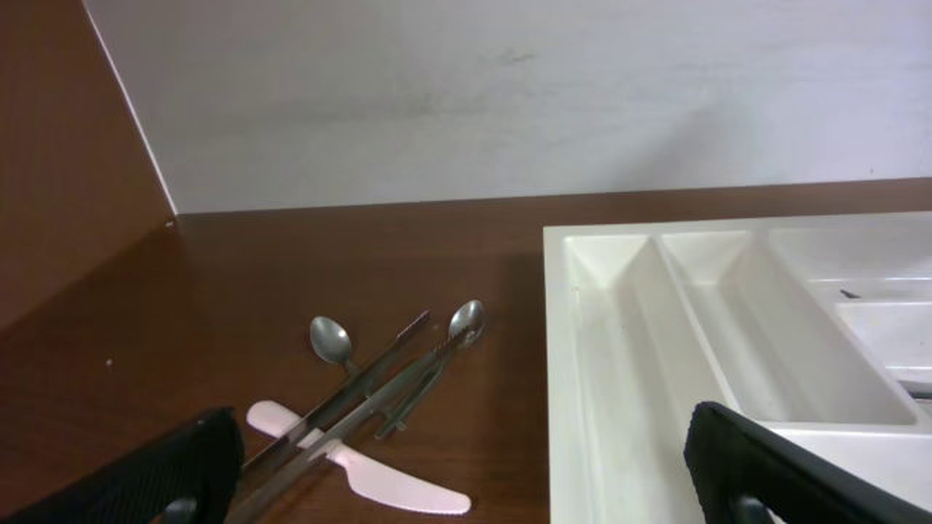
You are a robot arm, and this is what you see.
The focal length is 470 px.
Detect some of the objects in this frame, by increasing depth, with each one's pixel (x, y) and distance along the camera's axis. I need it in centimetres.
pink plastic knife: [367, 478], 27.7 cm
white cutlery tray: [807, 328], 30.7 cm
metal spoon: [328, 339], 37.0 cm
metal spoon: [471, 316], 39.2 cm

